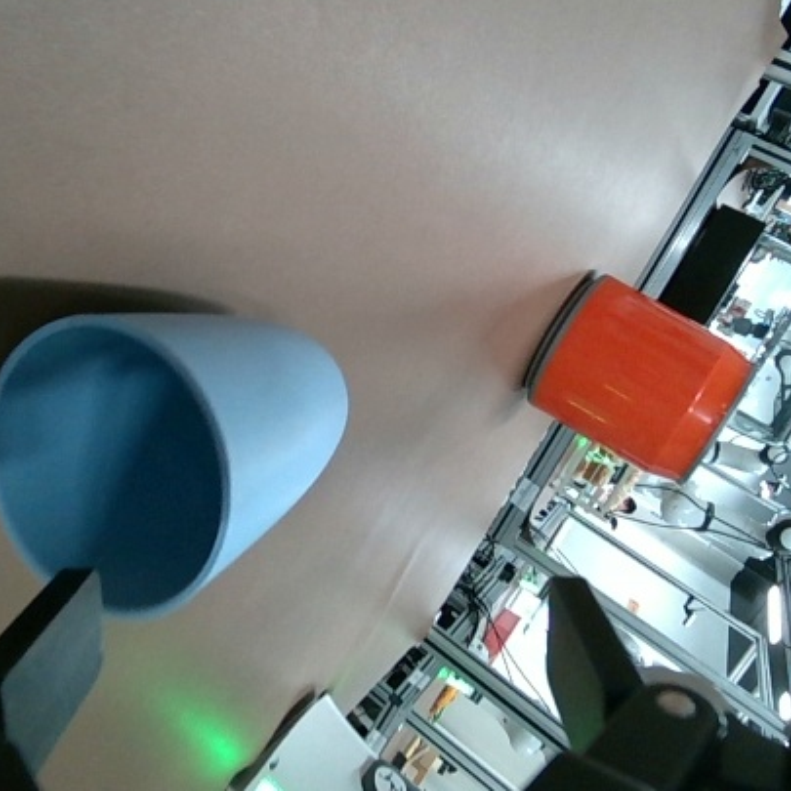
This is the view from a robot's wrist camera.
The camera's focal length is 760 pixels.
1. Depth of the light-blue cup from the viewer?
257 mm or so.
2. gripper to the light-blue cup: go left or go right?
Left for the light-blue cup.
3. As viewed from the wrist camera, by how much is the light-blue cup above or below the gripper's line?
About 17 mm up.
